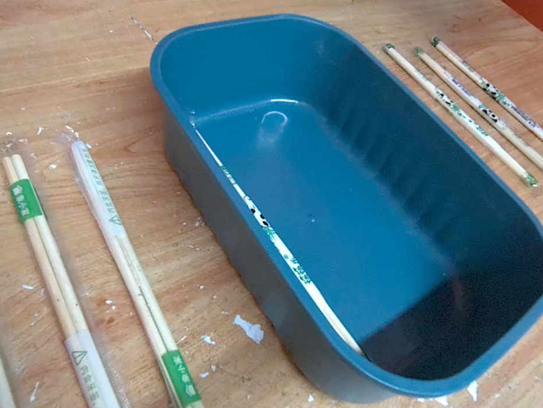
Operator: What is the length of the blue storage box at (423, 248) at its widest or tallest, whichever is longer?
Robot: about 25.2 centimeters
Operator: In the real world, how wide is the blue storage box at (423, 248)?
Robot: about 16.5 centimeters
